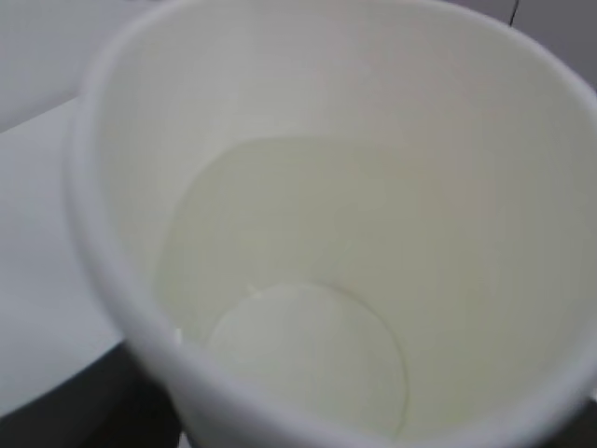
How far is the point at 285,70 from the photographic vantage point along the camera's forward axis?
121 mm

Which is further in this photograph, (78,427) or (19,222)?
(19,222)

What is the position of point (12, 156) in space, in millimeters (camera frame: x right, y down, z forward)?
(-254, -46, 412)

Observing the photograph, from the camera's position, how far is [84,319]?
27.7 cm

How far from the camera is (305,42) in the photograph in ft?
0.381

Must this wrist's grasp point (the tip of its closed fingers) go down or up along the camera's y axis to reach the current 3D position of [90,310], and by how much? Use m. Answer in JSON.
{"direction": "down", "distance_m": 0.031}

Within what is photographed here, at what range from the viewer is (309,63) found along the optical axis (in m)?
0.121

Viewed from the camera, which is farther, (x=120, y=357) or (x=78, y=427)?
(x=120, y=357)

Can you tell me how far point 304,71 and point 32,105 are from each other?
17.04 inches

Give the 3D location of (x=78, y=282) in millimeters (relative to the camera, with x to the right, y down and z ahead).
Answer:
(-143, 48, 300)

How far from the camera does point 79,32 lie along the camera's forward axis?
466 millimetres

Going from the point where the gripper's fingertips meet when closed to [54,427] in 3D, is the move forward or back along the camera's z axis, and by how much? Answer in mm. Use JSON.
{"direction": "back", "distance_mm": 55}

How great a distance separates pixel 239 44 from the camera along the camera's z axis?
109mm

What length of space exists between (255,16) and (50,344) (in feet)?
0.782

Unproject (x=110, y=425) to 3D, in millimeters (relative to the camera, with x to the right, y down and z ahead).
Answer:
(-27, 32, 68)

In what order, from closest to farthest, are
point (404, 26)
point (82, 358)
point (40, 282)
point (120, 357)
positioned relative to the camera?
point (120, 357), point (404, 26), point (82, 358), point (40, 282)

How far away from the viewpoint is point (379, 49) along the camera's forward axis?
117mm

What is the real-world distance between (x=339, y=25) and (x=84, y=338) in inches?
9.32

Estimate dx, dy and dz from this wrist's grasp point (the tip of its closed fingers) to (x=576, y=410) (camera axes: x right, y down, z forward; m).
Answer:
(0.039, -0.002, -0.051)

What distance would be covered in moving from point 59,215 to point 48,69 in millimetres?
189

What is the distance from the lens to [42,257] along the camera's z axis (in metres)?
0.317

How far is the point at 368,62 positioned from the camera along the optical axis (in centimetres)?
12.0

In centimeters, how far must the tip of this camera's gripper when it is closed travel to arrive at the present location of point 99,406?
5.9

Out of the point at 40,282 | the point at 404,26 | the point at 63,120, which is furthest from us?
the point at 63,120

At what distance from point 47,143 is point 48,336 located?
0.228m

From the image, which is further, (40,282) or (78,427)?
(40,282)
